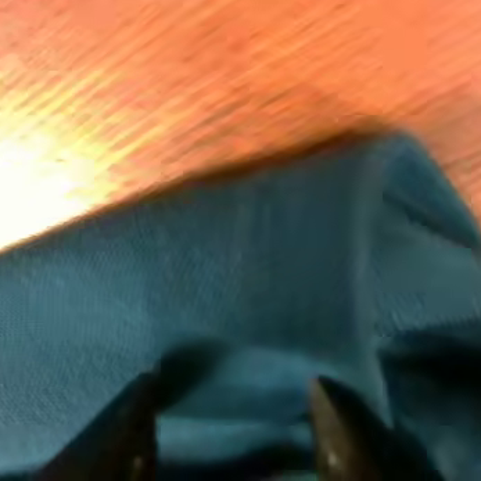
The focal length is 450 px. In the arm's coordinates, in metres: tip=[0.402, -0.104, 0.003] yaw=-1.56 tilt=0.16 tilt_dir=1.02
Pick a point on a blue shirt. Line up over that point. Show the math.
Blue shirt: at (264, 259)
Going straight down, the gripper lands at: (247, 381)
Gap right in the image ≈ 0.003 m
Gap up in the image ≈ 0.029 m
Image right, in the arm's axes = (cos(yaw), sin(yaw)) = (cos(-1.56), sin(-1.56)) = (0.011, -1.000)
Image up, in the arm's axes = (-sin(yaw), cos(yaw)) = (1.000, 0.011)
Move = gap right · image right + gap up · image up = 0.003 · (0.011, -1.000) + 0.029 · (1.000, 0.011) = (0.029, -0.003) m
Goal = tip + move = (0.402, -0.104) + (0.029, -0.003) = (0.431, -0.107) m
Distance to move = √(0.029² + (-0.003)²) = 0.029 m
Lined up before moving (within 0.02 m)? 0.029 ≥ 0.02, so no
